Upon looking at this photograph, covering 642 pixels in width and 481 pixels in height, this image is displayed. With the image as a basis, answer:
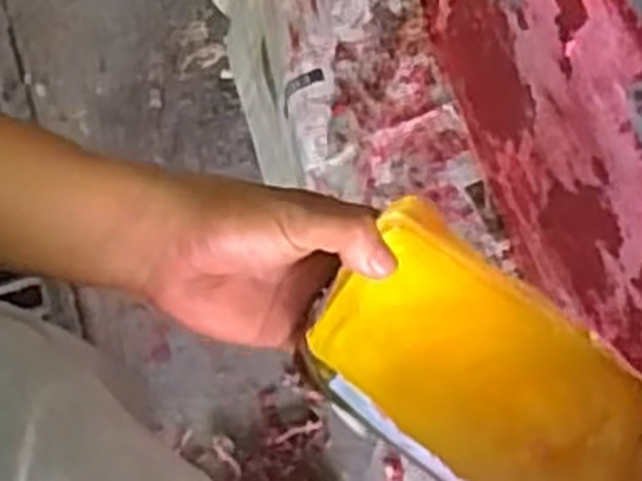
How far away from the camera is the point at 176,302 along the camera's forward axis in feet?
1.66

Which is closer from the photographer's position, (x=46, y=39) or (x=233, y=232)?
(x=233, y=232)

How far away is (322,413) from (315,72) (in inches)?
26.04

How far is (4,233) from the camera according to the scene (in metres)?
0.47

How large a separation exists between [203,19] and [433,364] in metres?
1.22

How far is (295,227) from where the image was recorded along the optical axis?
1.594ft

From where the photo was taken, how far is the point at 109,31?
165.6 cm

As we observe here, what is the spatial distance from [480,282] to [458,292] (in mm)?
13

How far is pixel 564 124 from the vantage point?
2.139ft

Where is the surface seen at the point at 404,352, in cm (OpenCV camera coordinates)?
(4.5, 6.0, 54.7)

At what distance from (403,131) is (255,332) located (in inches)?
12.13

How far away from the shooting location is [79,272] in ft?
1.61

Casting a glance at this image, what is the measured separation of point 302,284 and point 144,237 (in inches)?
3.71

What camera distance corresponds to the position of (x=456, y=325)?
55.1 centimetres

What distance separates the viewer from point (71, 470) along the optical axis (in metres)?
0.35

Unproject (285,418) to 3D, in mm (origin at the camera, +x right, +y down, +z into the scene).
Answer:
(-46, 238, 1381)

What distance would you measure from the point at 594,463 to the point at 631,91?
0.698 ft

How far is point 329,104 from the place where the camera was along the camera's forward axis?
2.710 ft

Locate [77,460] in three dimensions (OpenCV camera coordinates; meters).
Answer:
(-0.084, 0.076, 0.361)
